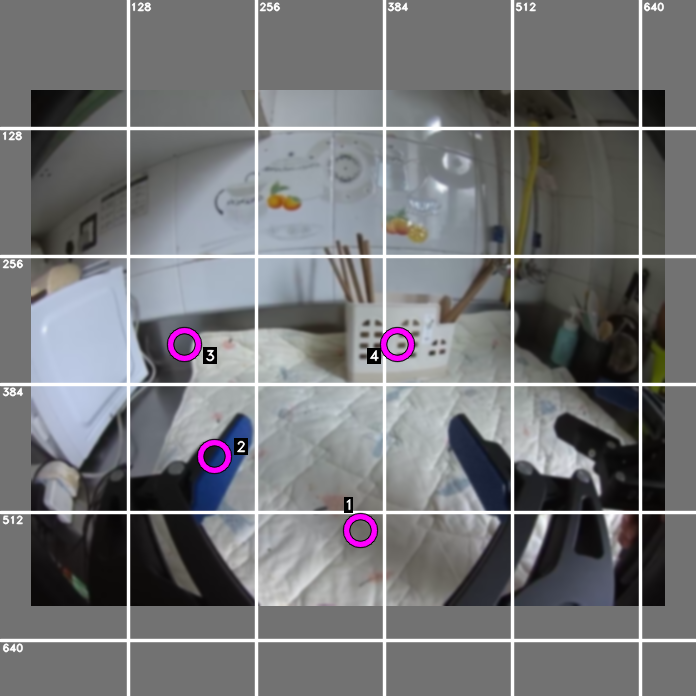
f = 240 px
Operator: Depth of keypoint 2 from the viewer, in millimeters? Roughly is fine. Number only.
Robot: 74
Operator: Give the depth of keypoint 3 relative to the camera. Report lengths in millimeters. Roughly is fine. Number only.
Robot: 450
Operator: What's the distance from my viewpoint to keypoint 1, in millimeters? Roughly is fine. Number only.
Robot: 184
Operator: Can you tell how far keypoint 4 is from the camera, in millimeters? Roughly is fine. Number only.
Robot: 392
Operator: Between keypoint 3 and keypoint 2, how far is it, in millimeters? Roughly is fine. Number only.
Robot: 494
